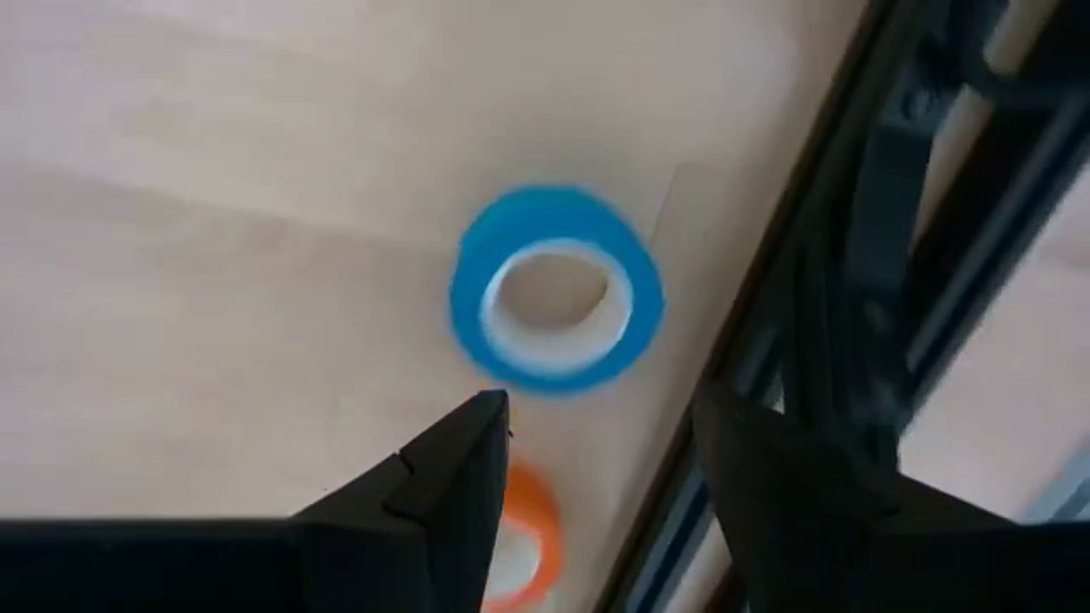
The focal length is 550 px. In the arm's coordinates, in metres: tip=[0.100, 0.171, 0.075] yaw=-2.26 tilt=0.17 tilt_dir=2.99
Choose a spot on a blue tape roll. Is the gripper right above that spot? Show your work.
Blue tape roll: pixel (542, 220)
Going straight down, the gripper lands at: (557, 248)
Offset right in the picture ≈ -0.007 m
Offset up in the picture ≈ 0.016 m
Picture right, in the arm's axes = (cos(yaw), sin(yaw)) = (cos(-2.26), sin(-2.26)) = (-0.636, -0.772)
Picture up, in the arm's axes = (-sin(yaw), cos(yaw)) = (0.772, -0.636)
Move = offset right · picture right + offset up · picture up = -0.007 · (-0.636, -0.772) + 0.016 · (0.772, -0.636) = (0.017, -0.005) m
New position = tip + move = (0.100, 0.171) + (0.017, -0.005) = (0.117, 0.166) m
Length of the move = √(0.017² + (-0.005)²) = 0.018 m
Lined up (within 0.02 m)? 0.018 < 0.02, so yes
